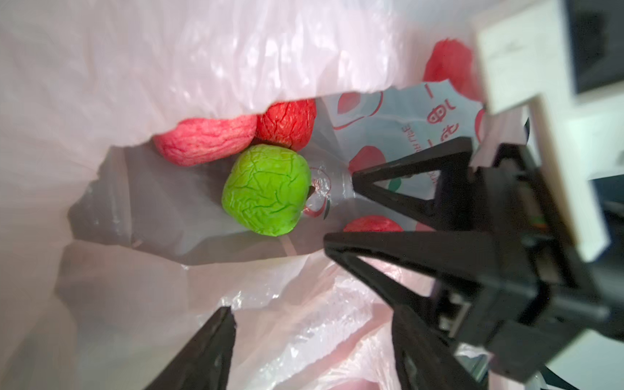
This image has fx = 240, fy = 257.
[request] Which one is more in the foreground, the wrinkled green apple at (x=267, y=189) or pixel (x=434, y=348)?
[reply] Pixel (x=434, y=348).
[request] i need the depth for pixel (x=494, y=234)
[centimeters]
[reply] 9.7 centimeters.
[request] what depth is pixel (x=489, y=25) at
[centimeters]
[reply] About 7.3 centimeters from the camera.
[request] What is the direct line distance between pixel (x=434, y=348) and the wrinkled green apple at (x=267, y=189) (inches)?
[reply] They're about 4.4 inches apart.
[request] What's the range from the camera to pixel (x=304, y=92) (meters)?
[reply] It's 0.084 meters away.
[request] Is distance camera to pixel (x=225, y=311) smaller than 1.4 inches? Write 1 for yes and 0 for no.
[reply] 0
